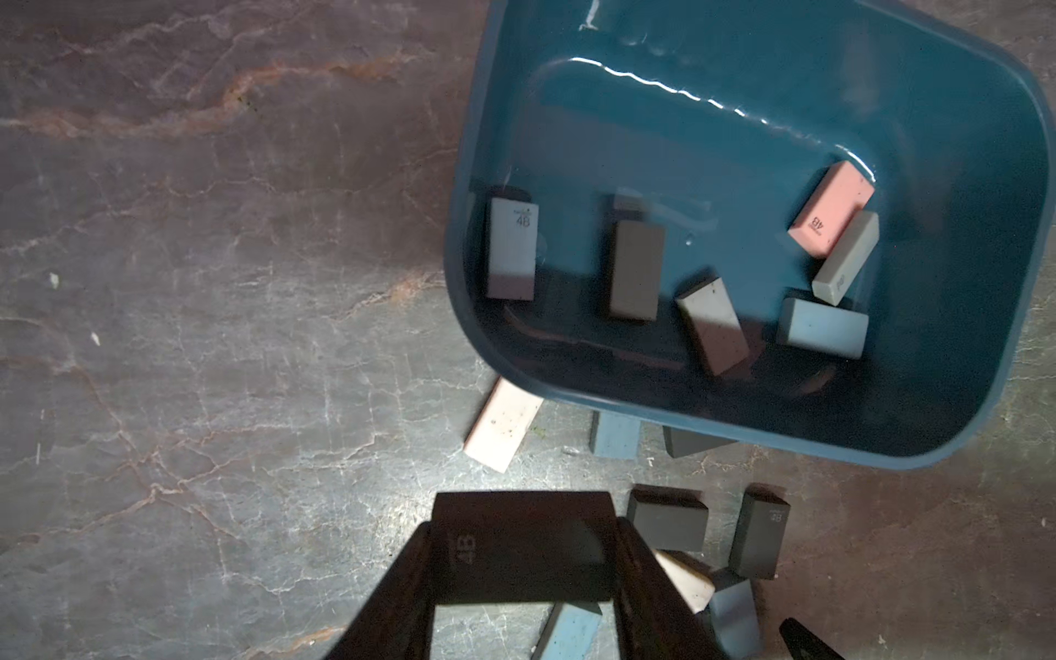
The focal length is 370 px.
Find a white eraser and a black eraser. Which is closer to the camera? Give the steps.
White eraser: at (515, 216), depth ~ 17.7 cm
Black eraser: at (764, 510), depth ~ 21.6 cm
Comparison: 17.7 < 21.6
Answer: white eraser
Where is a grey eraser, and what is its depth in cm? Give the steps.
Location: (639, 239)
Edges: (612, 268), (660, 272)
Size in pixels = sqrt((660 - 612)**2 + (272 - 268)**2) = 48 px
True size ~ 2.4 cm
Depth = focal length * true size / size in pixels = 370 * 2.4 / 48 = 18.5 cm
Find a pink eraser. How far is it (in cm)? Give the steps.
Location: (841, 196)
Edges: (811, 195), (849, 221)
Size in pixels = sqrt((849 - 811)**2 + (221 - 195)**2) = 46 px
True size ~ 2.5 cm
Depth = focal length * true size / size in pixels = 370 * 2.5 / 46 = 20.1 cm
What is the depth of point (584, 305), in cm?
19.7
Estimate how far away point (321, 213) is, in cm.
18.1
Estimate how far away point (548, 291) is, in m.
0.194
